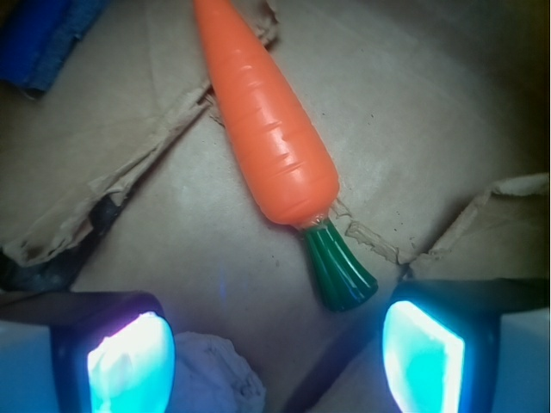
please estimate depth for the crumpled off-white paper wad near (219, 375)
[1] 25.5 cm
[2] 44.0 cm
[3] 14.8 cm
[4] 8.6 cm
4
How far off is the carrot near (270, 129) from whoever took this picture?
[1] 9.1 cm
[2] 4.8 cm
1
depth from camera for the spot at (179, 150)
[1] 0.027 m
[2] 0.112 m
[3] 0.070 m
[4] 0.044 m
2
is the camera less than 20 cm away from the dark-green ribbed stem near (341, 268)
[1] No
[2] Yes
2
